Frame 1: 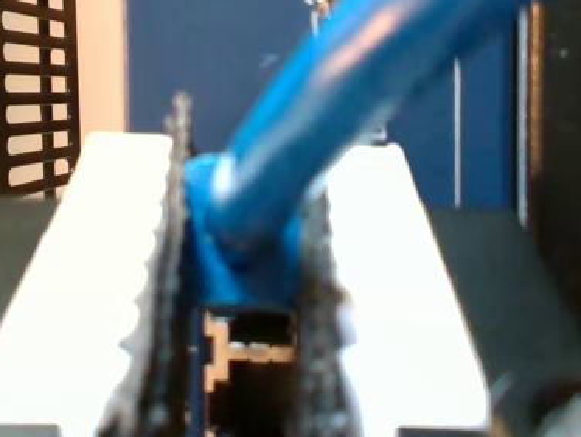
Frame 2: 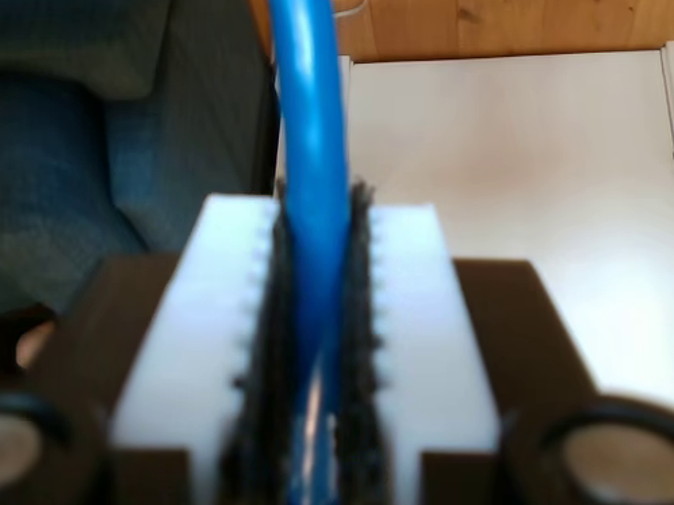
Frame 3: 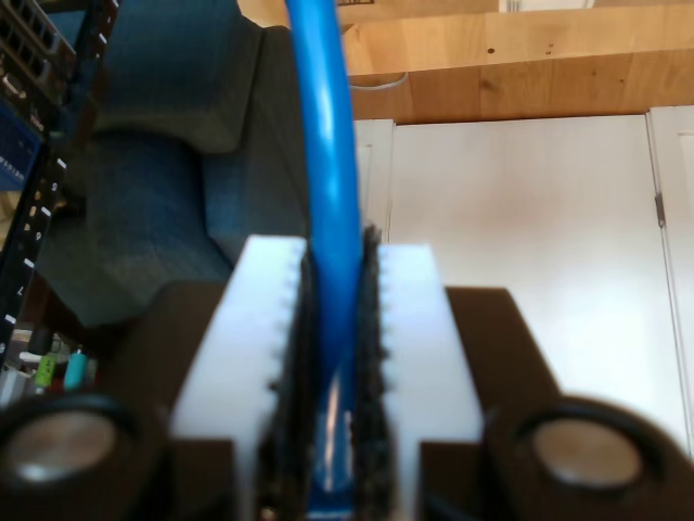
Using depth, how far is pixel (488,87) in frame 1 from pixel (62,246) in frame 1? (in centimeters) 4.8 centimeters
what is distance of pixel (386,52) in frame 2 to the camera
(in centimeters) 214.8 centimeters
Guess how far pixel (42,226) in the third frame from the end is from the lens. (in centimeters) 8.6 centimeters
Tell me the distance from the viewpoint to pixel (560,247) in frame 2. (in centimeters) 187.0 centimeters
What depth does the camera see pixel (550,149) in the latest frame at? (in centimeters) 205.6 centimeters
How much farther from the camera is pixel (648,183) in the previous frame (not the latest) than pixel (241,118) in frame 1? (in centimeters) 180.0 centimeters
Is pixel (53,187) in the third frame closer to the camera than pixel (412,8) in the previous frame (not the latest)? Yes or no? yes
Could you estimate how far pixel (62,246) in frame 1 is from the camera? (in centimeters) 8.3 centimeters
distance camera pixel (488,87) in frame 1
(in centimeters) 10.1 centimeters
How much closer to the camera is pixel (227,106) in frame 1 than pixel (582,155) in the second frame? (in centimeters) 185.6 centimeters
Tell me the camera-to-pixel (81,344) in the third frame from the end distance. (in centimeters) 7.2 centimeters
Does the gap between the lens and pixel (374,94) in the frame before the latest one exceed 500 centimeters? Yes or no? no
